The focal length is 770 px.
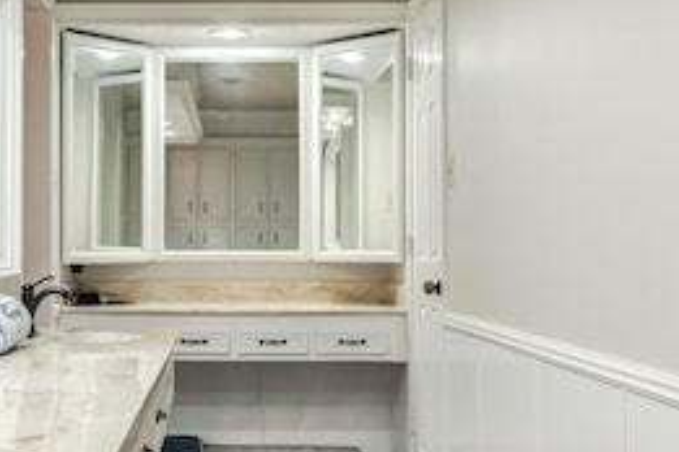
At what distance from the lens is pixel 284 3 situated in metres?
3.66

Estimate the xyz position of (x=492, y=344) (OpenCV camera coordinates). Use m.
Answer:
(0.44, 0.36, 2.42)

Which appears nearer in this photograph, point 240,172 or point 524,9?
point 524,9

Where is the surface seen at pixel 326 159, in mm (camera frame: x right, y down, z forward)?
(-83, -323, 3822)

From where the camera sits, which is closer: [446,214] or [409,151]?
[446,214]

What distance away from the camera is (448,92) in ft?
9.70

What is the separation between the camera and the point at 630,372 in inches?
63.9

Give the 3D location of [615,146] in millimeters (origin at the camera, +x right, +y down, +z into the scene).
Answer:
(563, -165, 1734)

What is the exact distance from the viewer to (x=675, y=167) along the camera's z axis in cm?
152

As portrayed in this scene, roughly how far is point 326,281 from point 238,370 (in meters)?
0.63

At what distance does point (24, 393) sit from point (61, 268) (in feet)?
7.09

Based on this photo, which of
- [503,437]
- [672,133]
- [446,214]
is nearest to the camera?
[672,133]

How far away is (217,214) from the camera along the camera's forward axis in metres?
3.83

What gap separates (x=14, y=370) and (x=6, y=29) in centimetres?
129

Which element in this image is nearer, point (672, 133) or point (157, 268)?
point (672, 133)

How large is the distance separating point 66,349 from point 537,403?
1.30 meters

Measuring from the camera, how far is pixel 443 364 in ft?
9.85

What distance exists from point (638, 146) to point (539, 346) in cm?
63

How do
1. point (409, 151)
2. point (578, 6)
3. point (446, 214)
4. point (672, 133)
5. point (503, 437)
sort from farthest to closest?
point (409, 151), point (446, 214), point (503, 437), point (578, 6), point (672, 133)

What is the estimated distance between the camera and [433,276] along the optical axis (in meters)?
3.18

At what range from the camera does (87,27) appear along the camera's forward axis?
354cm

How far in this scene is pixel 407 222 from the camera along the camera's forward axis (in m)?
3.60

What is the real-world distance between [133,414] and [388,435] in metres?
2.75
